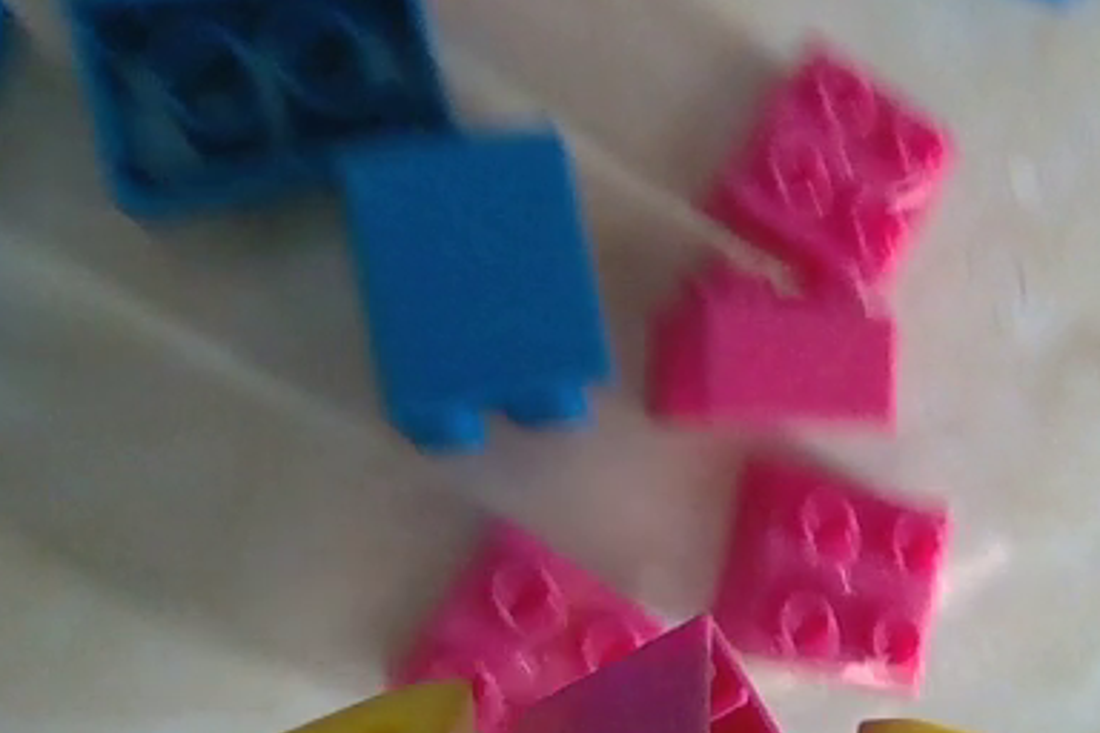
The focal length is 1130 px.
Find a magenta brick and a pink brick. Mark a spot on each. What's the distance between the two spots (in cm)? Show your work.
Magenta brick: pixel (840, 170), depth ≈ 18.6 cm
Pink brick: pixel (835, 562), depth ≈ 18.1 cm
Difference across the image ≈ 6.4 cm
Depth difference = 18.6 - 18.1 = 0.5 cm
Straight-line distance = sqrt(difference across the image^2 + depth difference^2) = sqrt(6.4^2 + 0.5^2) = 6.4 cm
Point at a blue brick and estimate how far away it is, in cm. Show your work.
Pixel: (476, 270)
Edge pixels: (452, 138), (502, 414)
Size in the image = sqrt((502 - 452)^2 + (414 - 138)^2) = 280 px
Physical size ≈ 3.9 cm
Depth = focal length * physical size / size in the image = 1130 * 3.9 / 280 = 15.7 cm
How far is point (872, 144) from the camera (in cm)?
18.9
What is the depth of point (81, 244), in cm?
17.2
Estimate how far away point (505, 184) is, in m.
0.16
